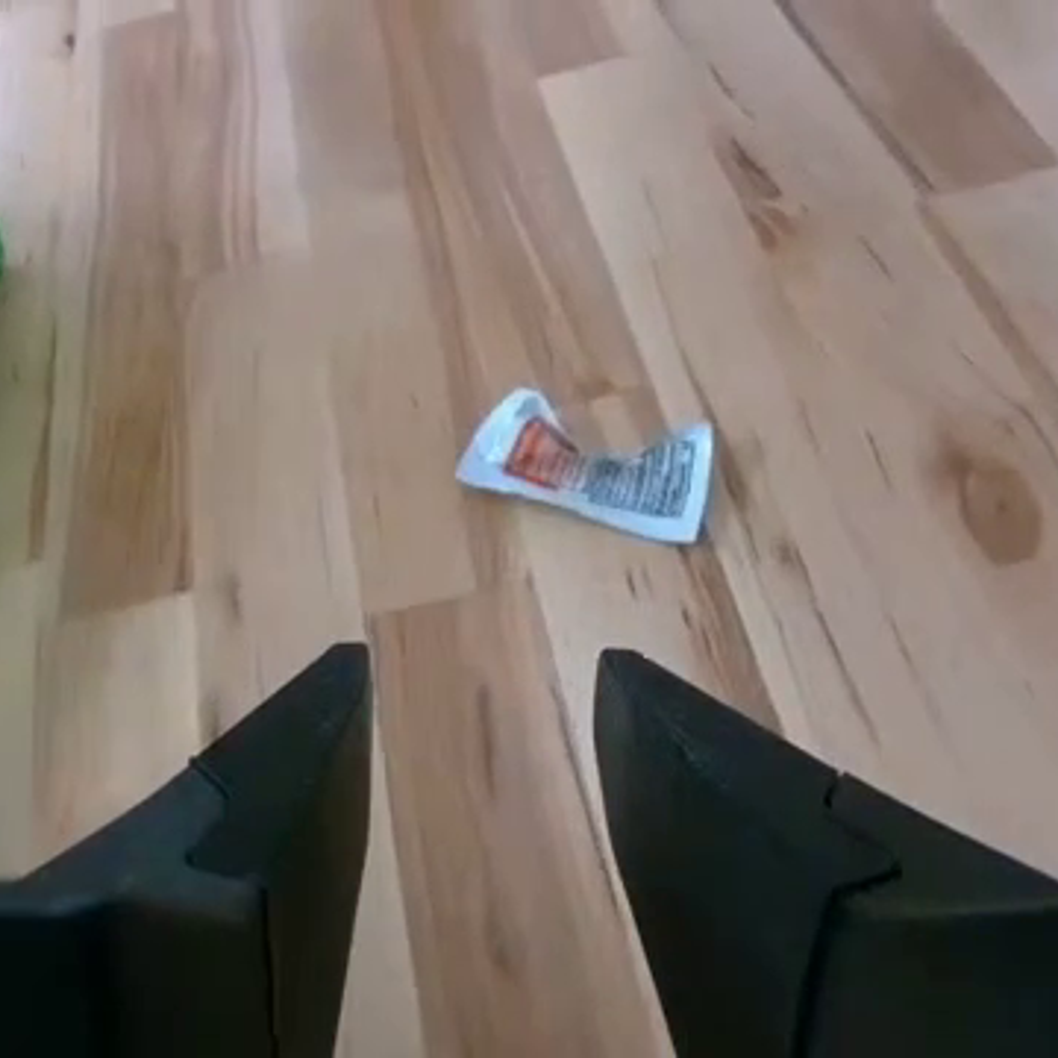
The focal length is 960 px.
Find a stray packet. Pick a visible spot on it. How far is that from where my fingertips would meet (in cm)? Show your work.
Where the fingertips would meet: at (502, 704), depth ≈ 11.0 cm
Stray packet: at (586, 468), depth ≈ 24.8 cm
Forward = object depth − fingertip depth = 24.8 − 11.0 = 13.8 cm
Right of the fingertips ≈ 3.5 cm
Down from the fingertips ≈ -3.7 cm
Total distance = √(forward² + right² + down²) = √(13.8² + 3.5² + (-3.7)²) = 14.7 cm
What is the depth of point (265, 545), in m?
0.255
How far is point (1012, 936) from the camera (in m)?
0.045
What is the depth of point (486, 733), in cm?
21.8
